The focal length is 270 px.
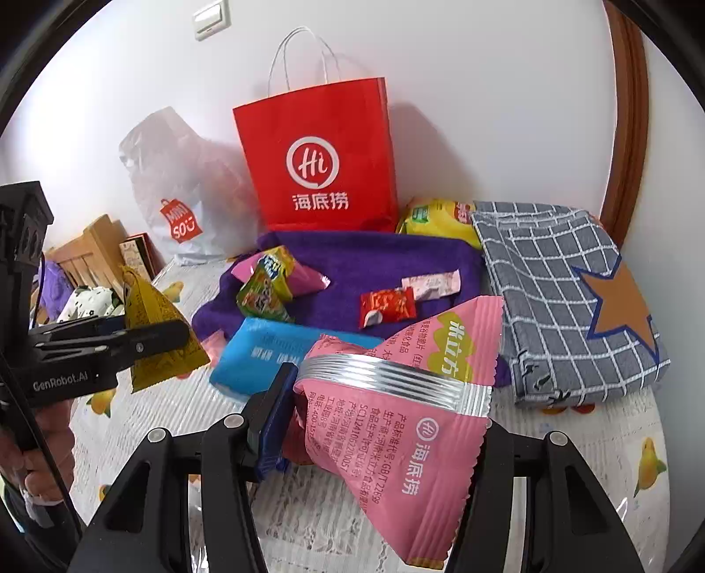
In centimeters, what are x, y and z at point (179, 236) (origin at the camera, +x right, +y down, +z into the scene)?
(-34.3, -12.2, 43.5)

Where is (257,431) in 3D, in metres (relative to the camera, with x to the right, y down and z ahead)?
(-0.029, 0.039, 0.070)

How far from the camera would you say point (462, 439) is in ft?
0.207

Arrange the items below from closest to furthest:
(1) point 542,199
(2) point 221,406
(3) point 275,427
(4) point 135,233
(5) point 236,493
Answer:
(5) point 236,493 → (3) point 275,427 → (2) point 221,406 → (1) point 542,199 → (4) point 135,233

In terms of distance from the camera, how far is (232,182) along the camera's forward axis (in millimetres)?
424

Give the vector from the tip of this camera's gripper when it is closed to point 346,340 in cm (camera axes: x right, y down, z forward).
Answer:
(-1.0, -0.1, 10.8)

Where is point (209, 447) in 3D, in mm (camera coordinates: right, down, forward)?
(-42, 42, 61)

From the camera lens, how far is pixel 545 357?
215 millimetres

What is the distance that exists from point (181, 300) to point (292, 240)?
229 millimetres

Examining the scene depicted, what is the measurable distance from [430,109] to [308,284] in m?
0.356

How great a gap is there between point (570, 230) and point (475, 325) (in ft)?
1.340

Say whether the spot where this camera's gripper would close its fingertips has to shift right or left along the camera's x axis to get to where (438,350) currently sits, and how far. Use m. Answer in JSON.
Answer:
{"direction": "right", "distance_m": 0.023}

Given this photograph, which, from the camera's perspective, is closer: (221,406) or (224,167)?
(221,406)

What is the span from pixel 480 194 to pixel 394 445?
50.1cm

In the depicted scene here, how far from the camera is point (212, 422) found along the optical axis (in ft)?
0.805

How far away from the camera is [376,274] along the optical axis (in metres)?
0.390

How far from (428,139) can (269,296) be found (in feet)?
1.212

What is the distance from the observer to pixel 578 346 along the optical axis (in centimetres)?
22.8

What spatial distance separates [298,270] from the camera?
0.357 metres

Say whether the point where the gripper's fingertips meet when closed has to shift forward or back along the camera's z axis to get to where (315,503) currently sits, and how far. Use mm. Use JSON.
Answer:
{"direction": "forward", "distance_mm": 53}

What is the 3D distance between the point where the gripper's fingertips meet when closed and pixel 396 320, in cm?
19.0

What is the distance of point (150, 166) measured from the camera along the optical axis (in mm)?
308

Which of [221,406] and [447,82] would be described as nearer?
[221,406]

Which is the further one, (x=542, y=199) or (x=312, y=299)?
(x=542, y=199)

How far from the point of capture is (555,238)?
34.0 cm

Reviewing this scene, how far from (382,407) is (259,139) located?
413mm

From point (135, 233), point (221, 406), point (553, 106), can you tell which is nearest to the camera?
point (221, 406)
